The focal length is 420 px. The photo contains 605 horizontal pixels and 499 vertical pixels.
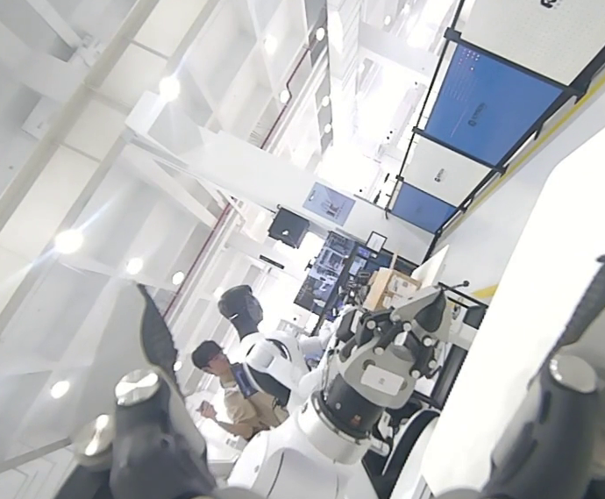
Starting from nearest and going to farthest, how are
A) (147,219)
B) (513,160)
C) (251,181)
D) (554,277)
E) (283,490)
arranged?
(283,490), (554,277), (513,160), (251,181), (147,219)

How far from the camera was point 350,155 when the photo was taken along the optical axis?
7402mm

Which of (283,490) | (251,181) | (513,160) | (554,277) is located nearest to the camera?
(283,490)

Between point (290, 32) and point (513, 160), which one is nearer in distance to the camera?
point (513, 160)

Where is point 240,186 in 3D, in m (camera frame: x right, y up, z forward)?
(-0.796, 0.940, 6.083)

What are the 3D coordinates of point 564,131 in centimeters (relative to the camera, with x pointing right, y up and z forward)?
(197.3, 88.0, 268.8)

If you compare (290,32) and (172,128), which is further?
(290,32)

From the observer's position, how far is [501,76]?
298.4cm

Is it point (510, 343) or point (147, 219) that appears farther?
point (147, 219)

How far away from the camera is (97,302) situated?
702.9cm

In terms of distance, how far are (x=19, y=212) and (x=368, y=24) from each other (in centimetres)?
638.3

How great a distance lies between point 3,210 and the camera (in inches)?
227.94

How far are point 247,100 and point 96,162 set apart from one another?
3.031 metres

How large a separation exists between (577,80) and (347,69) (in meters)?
5.439

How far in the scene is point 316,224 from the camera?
5.926 metres

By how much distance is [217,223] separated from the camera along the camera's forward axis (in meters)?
8.044

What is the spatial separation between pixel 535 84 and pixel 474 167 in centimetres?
139.0

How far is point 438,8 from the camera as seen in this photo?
23.239 feet

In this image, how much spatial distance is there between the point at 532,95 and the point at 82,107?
19.034 ft

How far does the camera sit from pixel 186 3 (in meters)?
6.208

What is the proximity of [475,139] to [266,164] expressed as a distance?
318.3 centimetres

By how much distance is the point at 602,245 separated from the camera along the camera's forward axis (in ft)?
1.263

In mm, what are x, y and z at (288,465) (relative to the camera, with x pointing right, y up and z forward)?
(-8, -204, 372)
